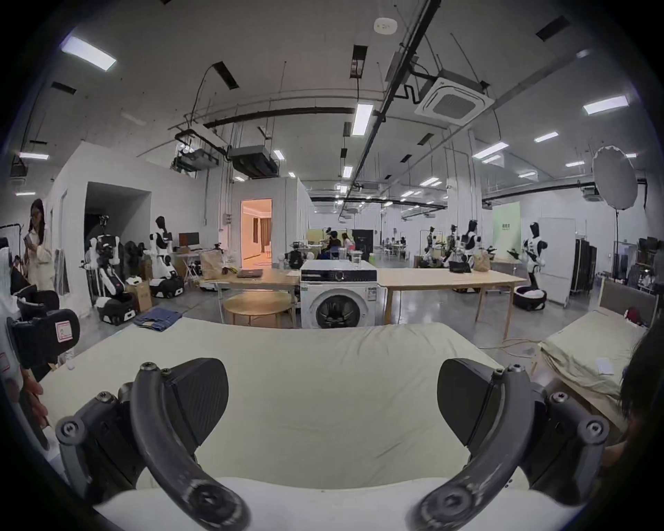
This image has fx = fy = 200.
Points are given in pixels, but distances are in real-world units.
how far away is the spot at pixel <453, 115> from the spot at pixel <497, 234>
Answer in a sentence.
My estimate is 3.11 meters.
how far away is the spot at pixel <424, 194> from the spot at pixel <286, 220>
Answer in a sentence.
My estimate is 5.79 meters.
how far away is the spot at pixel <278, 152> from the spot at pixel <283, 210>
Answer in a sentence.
My estimate is 3.56 meters.
